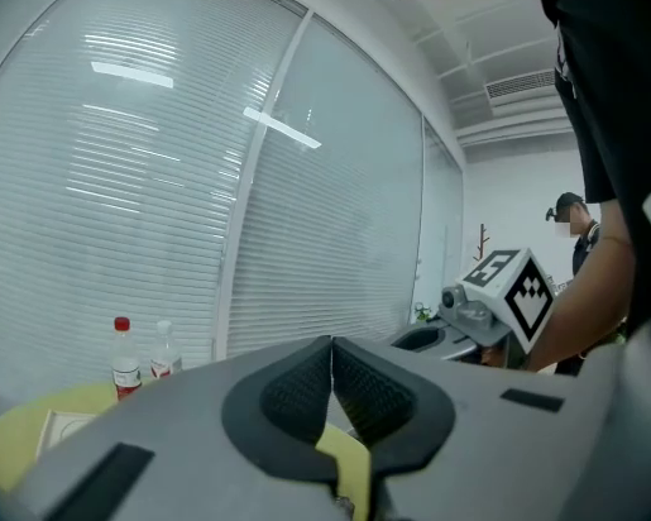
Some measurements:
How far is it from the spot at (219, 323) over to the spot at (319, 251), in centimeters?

43.4 centimeters

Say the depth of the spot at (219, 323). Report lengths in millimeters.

534 millimeters

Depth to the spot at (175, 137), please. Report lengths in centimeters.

40.1 centimeters

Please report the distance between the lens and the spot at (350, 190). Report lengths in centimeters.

81.7 centimeters

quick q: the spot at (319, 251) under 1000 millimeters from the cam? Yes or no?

yes

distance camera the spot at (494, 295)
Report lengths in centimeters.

12.4 centimeters

